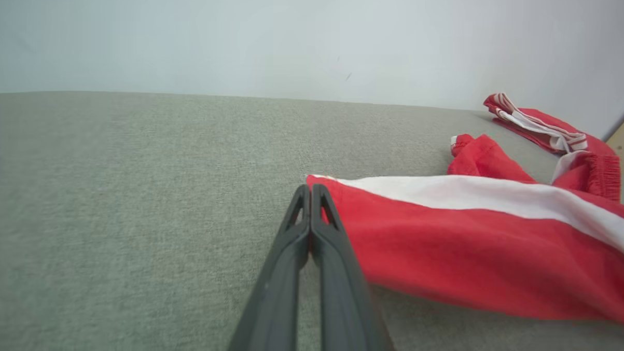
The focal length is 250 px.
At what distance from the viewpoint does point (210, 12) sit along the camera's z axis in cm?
41.6

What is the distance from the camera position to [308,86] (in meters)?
0.54

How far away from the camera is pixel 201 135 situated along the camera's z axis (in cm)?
23.8

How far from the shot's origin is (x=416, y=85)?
0.62 metres

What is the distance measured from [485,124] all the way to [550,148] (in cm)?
9.8

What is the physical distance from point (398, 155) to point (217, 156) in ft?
0.60

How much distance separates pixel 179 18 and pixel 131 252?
42.3 centimetres

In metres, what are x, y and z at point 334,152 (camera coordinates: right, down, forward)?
(0.022, -0.023, 0.253)

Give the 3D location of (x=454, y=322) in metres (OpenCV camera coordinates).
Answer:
(0.084, 0.088, 0.144)

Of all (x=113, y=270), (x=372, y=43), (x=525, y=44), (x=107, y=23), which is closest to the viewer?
(x=113, y=270)

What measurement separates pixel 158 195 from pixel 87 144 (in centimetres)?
9.5

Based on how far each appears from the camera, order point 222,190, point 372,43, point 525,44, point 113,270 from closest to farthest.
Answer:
point 113,270 < point 222,190 < point 372,43 < point 525,44

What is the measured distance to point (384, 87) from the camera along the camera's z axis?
1.947 ft

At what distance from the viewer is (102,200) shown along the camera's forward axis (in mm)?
158

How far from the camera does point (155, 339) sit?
0.356 feet

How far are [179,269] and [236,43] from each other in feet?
1.43

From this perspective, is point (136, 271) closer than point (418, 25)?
Yes

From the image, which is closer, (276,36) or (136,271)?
(136,271)

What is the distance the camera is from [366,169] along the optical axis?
0.24 meters

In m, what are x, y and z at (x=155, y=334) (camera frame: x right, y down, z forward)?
(-0.074, 0.075, 0.110)

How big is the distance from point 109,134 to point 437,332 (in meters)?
0.29

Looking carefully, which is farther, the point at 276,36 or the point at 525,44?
the point at 525,44

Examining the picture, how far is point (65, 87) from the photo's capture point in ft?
1.33
